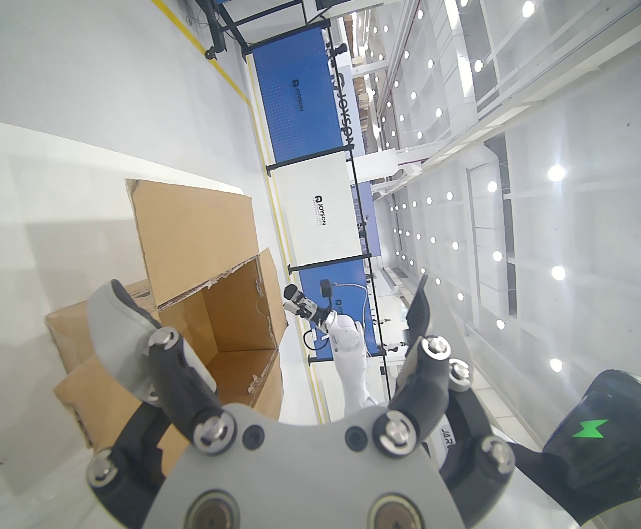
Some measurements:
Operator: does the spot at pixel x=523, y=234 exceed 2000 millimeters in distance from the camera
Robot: Yes
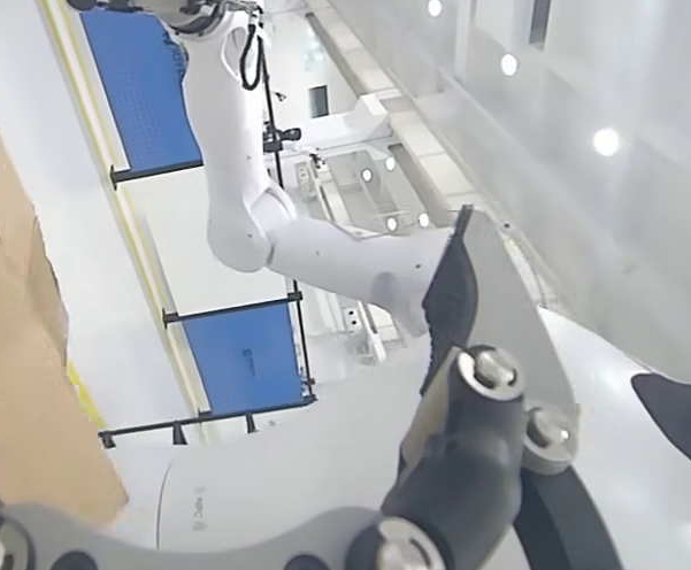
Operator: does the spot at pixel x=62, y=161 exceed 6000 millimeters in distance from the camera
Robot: No
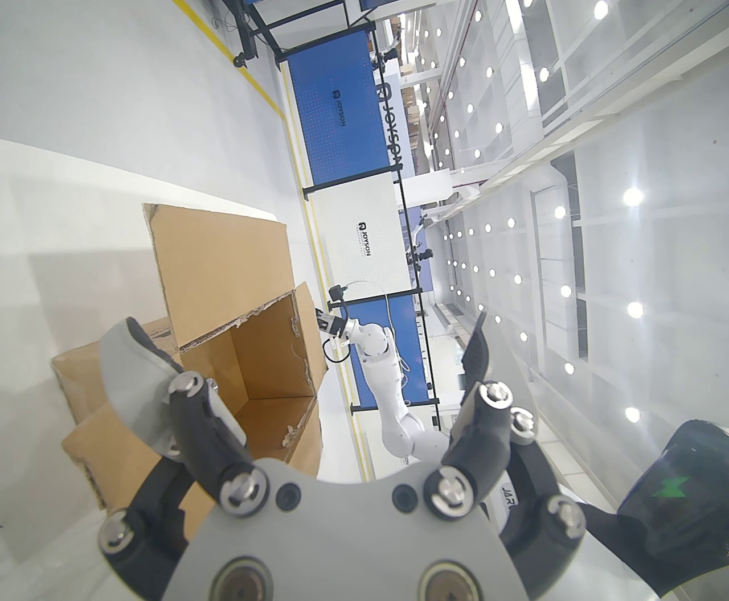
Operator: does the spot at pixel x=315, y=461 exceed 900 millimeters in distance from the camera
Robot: No
